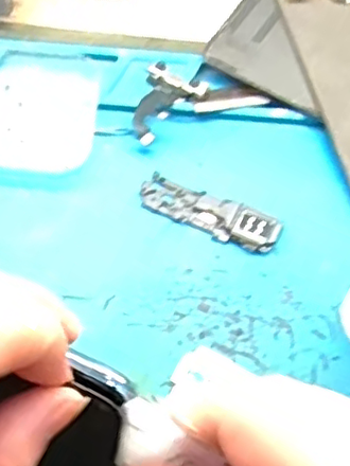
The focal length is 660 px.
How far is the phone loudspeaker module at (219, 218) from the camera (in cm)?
29.3
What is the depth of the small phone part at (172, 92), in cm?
32.5
